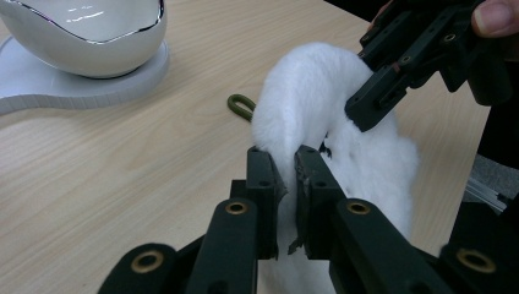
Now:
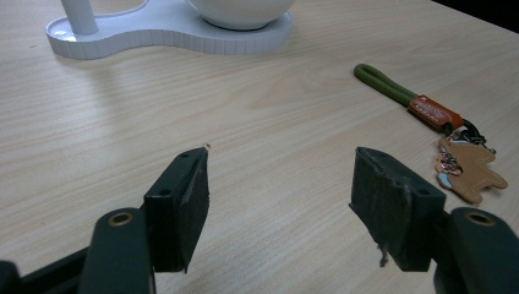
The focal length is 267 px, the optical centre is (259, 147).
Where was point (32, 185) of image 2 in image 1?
out of view
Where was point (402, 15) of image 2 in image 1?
[282, 18]
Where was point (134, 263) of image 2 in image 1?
on the gripper
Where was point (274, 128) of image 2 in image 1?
[149, 187]
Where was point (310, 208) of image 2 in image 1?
hidden
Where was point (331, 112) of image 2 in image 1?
[203, 155]
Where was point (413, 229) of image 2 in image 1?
on the gripper
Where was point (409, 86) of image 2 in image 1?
hidden
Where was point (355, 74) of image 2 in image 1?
[229, 105]
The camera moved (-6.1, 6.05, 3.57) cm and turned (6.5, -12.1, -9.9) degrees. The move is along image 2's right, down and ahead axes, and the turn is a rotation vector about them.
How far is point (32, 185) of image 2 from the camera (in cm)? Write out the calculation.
Same point in image 1: out of view, so can't triangulate
Estimated depth ≈ 13.6 cm
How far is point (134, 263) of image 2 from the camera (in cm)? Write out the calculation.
Same point in image 1: it moves with the camera, so can't triangulate
Estimated depth ≈ 5.2 cm
